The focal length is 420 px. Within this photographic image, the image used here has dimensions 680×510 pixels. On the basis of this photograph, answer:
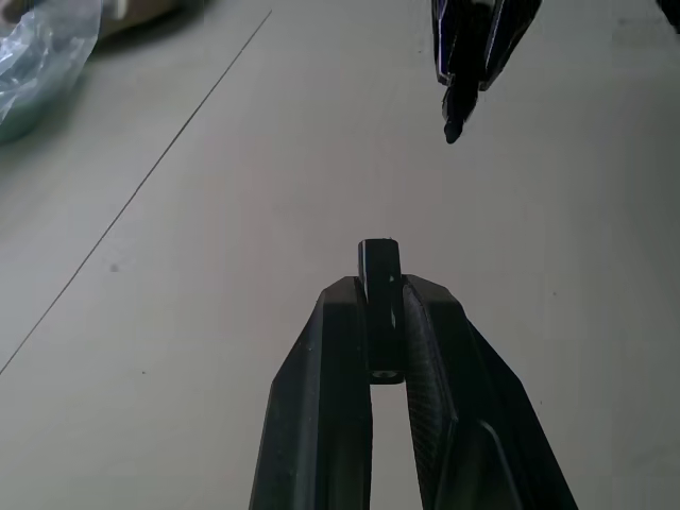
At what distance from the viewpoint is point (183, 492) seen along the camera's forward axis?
14.5 centimetres

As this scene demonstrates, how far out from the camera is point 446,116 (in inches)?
5.22

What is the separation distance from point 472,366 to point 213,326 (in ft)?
0.477

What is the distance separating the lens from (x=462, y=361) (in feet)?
0.216

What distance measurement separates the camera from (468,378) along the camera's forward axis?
0.063 meters

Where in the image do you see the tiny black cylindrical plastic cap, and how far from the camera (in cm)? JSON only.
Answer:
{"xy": [378, 279], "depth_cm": 9.5}

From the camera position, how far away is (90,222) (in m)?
0.238

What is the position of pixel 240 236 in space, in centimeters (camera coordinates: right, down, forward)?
(-5.2, -1.1, 22.2)

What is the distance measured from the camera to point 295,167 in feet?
0.835

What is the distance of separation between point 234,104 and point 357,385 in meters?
0.286

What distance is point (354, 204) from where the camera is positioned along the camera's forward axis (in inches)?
9.09

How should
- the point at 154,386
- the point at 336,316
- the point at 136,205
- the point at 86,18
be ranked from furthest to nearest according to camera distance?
1. the point at 86,18
2. the point at 136,205
3. the point at 154,386
4. the point at 336,316

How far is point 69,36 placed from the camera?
0.315 metres

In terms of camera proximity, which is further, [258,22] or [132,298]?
[258,22]

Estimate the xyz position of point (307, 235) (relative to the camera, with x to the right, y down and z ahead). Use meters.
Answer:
(-0.017, -0.011, 0.219)

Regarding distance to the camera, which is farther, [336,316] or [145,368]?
[145,368]

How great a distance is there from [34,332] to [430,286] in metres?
0.197

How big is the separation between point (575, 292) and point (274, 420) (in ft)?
0.558
